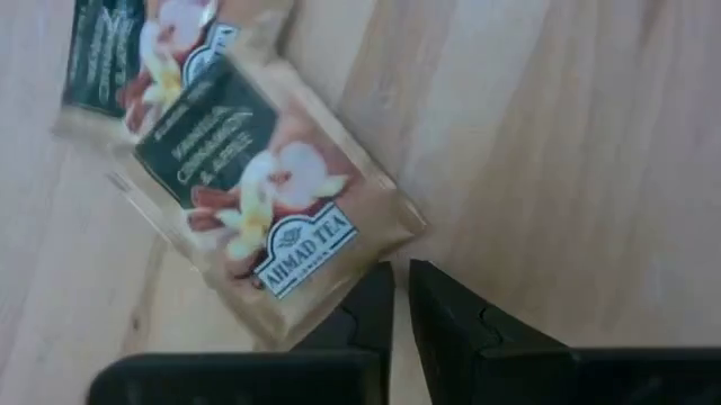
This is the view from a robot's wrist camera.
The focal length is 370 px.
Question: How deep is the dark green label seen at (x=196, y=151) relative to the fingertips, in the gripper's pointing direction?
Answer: 0.7 inches.

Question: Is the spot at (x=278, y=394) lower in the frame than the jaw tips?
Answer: Yes.

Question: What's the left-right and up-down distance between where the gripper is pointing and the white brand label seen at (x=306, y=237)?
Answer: Left by 1.1 inches; up by 0.3 inches.

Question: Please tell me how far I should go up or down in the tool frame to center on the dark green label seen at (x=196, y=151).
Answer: Up by 1.3 inches.

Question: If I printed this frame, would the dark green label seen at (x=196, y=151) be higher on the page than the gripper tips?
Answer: Yes.

